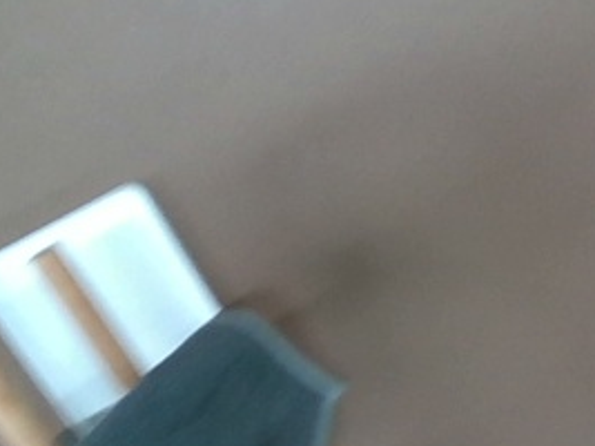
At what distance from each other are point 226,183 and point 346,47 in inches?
3.87

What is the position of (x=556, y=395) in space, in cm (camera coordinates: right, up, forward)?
(16.2, -10.8, 52.0)

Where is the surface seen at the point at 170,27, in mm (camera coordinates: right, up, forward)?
(-63, 100, 465)

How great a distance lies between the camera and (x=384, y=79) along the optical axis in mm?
472

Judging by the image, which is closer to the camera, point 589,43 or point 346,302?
point 589,43

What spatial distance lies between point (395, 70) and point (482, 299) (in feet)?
0.471

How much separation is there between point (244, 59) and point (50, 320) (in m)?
0.180

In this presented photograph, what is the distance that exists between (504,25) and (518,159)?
0.074 m

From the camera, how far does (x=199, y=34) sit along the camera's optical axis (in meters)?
0.465

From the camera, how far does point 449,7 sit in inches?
18.22

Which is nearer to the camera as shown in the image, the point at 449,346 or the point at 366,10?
the point at 366,10

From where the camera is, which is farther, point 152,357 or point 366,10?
point 152,357

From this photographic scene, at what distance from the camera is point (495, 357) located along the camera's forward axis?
1.682 ft

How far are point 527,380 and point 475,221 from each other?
4.26 inches

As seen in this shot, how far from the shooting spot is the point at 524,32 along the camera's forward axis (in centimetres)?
46.6

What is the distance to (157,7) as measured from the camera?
46.2 cm

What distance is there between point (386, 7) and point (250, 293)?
0.175 meters

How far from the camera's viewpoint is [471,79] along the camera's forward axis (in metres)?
0.472

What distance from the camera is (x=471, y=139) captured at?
0.480 metres

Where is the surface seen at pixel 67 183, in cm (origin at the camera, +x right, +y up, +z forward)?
(-12.0, 2.0, 48.4)

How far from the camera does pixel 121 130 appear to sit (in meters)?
0.478
